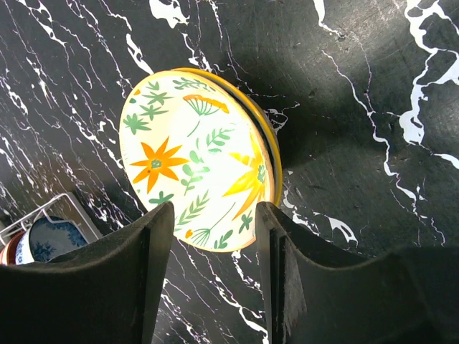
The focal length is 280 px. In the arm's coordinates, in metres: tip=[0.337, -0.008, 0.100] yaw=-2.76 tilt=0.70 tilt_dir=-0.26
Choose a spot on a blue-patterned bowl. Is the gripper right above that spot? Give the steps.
Blue-patterned bowl: at (46, 240)
Going straight down, the gripper lands at: (280, 152)
Gap right in the picture ≈ -0.316 m
Gap up in the picture ≈ -0.192 m
Picture right, in the arm's axes = (cos(yaw), sin(yaw)) = (cos(-2.76), sin(-2.76)) = (-0.928, -0.372)
Picture up, in the arm's axes = (-sin(yaw), cos(yaw)) = (0.372, -0.928)
Move = gap right × picture right + gap up × picture up = -0.316 × (-0.928, -0.372) + (-0.192) × (0.372, -0.928) = (0.222, 0.296) m
Target = tip + move = (0.337, -0.008) + (0.222, 0.296) = (0.559, 0.288) m
Distance to move = √(0.222² + 0.296²) = 0.370 m
Lined up (within 0.02 m)? 0.370 ≥ 0.02, so no
